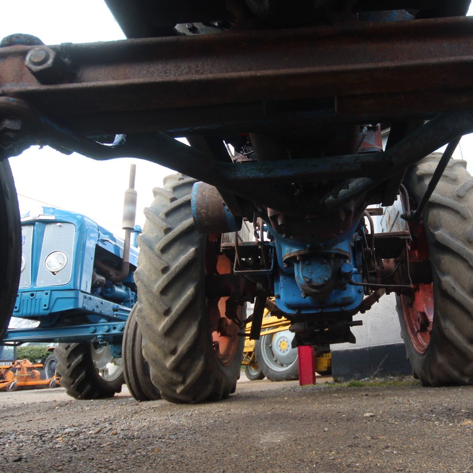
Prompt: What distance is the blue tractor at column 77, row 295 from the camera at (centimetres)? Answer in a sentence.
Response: From where the picture was taken, the blue tractor at column 77, row 295 is about 438.1 centimetres away.

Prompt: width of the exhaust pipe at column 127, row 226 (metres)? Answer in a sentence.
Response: The exhaust pipe at column 127, row 226 has a width of 0.092 metres.

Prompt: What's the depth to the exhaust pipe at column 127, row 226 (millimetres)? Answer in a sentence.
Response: The depth of the exhaust pipe at column 127, row 226 is 4531 millimetres.

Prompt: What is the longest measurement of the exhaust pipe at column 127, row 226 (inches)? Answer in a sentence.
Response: Judging from the image, the exhaust pipe at column 127, row 226 is about 35.5 inches long.

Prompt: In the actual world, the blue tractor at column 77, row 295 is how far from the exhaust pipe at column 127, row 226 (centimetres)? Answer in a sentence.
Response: The actual distance between the blue tractor at column 77, row 295 and the exhaust pipe at column 127, row 226 is close to 62.9 centimetres.

